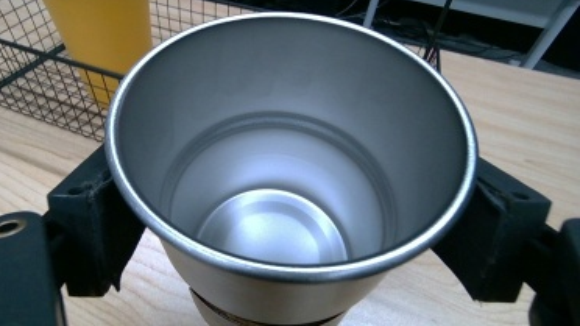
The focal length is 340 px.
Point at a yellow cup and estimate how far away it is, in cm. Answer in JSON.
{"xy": [97, 30], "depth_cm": 24.2}
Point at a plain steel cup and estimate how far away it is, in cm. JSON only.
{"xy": [292, 142], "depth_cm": 12.2}
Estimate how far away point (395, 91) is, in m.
0.091
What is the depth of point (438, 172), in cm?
7.7
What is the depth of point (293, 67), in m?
0.104
